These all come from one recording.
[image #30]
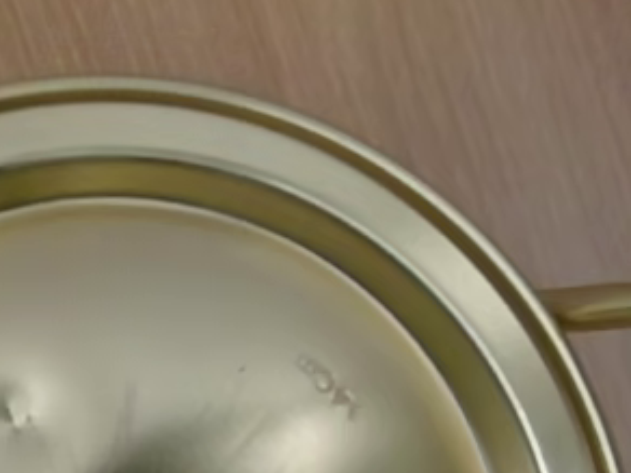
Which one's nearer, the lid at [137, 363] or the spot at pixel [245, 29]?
The lid at [137, 363].
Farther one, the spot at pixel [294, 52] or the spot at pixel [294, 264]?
The spot at pixel [294, 52].
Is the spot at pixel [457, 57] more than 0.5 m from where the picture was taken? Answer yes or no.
No.
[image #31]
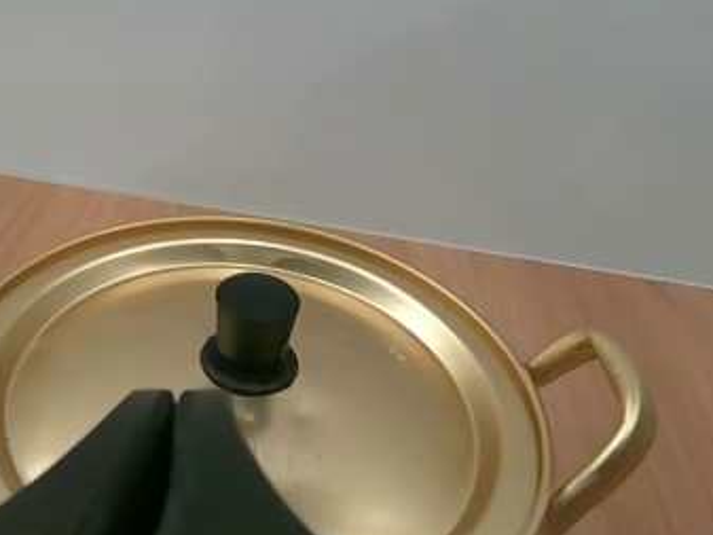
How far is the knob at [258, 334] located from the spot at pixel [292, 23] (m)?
0.218 m.
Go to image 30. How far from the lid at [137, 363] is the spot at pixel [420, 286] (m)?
0.050 m.
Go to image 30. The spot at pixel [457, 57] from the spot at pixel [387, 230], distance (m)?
0.096 m.
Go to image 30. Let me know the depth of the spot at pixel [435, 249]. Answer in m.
0.146 m.
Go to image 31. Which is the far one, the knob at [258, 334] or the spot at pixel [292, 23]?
The spot at pixel [292, 23].
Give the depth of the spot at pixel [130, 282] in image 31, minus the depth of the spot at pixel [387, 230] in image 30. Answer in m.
0.120 m.
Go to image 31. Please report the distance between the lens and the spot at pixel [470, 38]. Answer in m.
0.391 m.
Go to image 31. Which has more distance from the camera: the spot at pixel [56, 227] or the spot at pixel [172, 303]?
The spot at pixel [56, 227].
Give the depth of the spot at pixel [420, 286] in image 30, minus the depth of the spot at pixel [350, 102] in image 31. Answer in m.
-0.263 m.
